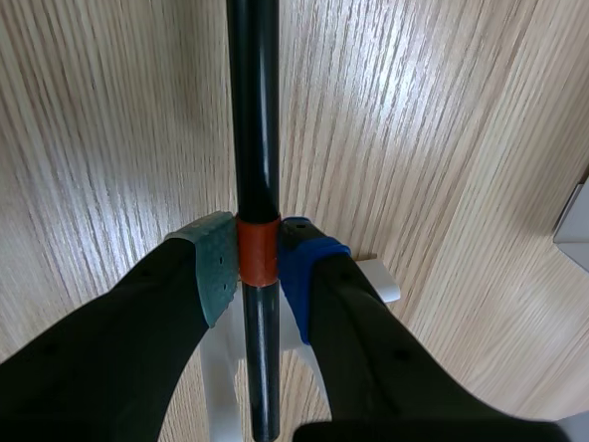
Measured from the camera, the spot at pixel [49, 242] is 13.2 centimeters away.
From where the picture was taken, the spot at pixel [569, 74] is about 14.6 centimeters away.
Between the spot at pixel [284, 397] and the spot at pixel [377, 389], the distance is 20.1 centimeters.
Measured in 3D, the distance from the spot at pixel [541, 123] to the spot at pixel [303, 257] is 13.0 centimeters.
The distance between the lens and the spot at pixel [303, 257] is 9.1 centimeters.
